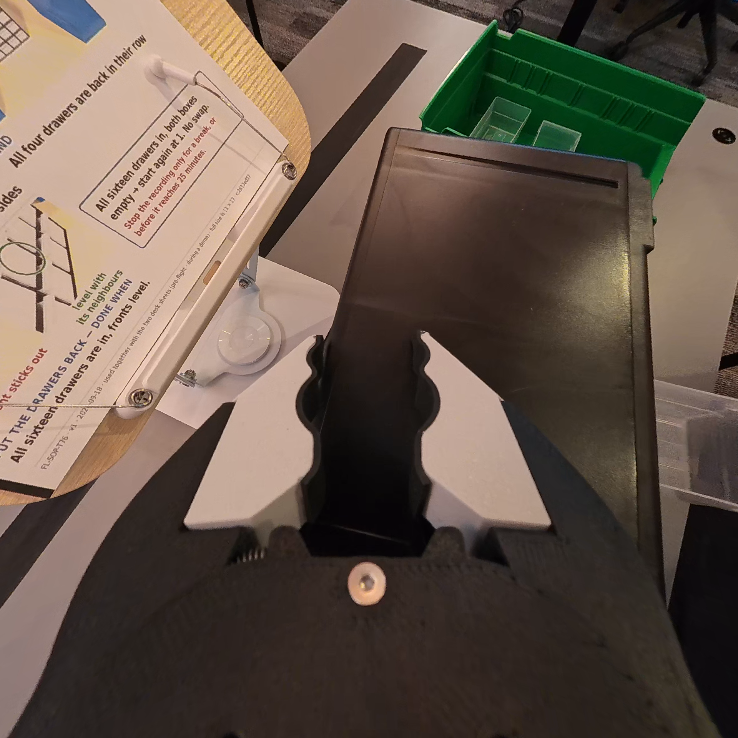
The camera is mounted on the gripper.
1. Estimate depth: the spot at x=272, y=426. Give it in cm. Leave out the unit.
8.4
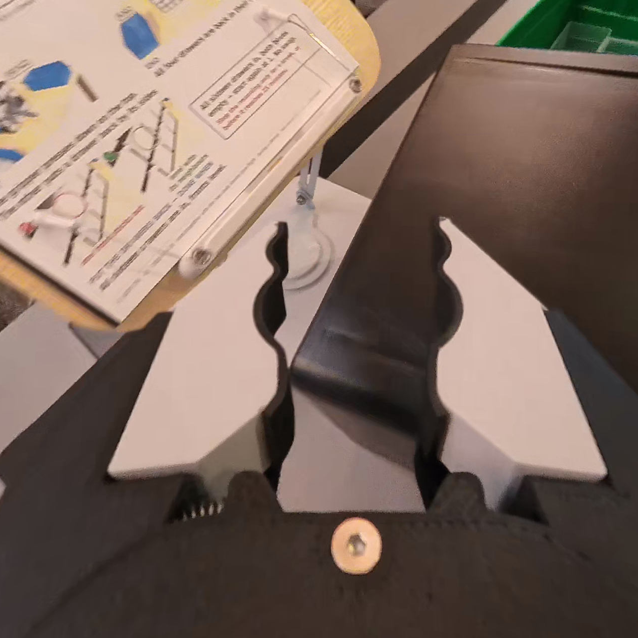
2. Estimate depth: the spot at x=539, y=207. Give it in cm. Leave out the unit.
18.6
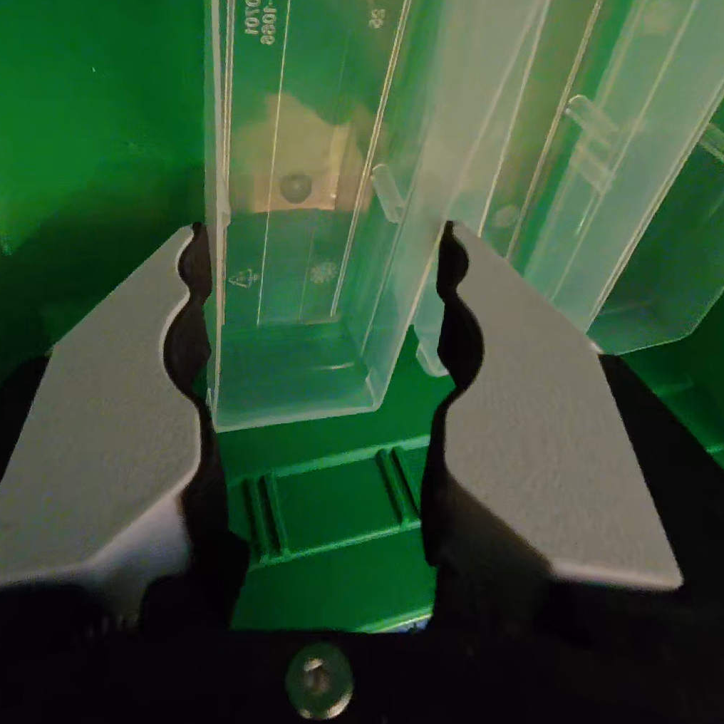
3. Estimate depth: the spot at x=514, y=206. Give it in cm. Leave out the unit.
17.4
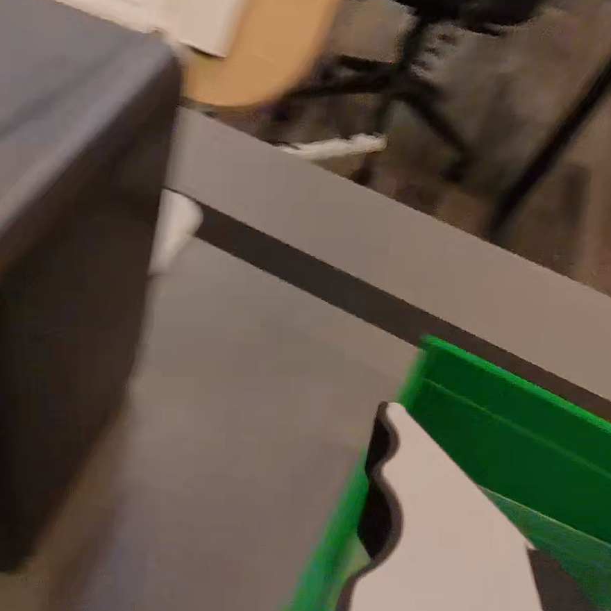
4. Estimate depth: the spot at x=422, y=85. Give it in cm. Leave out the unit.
219.9
